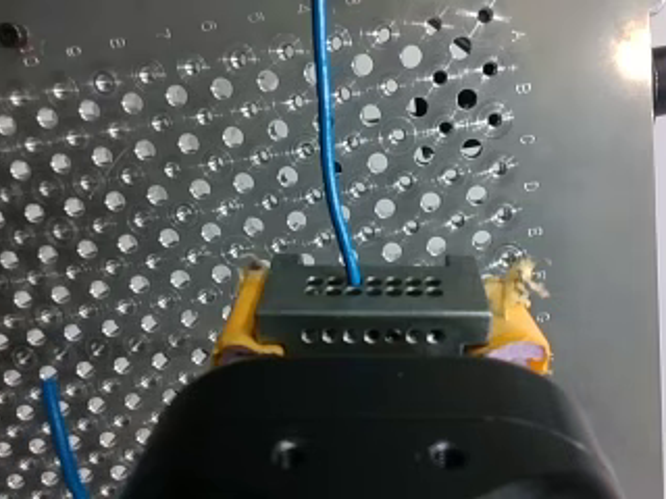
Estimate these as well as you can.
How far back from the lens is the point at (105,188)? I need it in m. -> It's about 0.289 m away.
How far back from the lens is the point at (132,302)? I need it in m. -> It's about 0.305 m away.
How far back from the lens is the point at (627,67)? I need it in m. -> It's about 0.243 m away.
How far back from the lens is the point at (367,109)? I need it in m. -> It's about 0.262 m away.
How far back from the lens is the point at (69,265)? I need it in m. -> It's about 0.303 m away.
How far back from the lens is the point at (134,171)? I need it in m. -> It's about 0.285 m away.
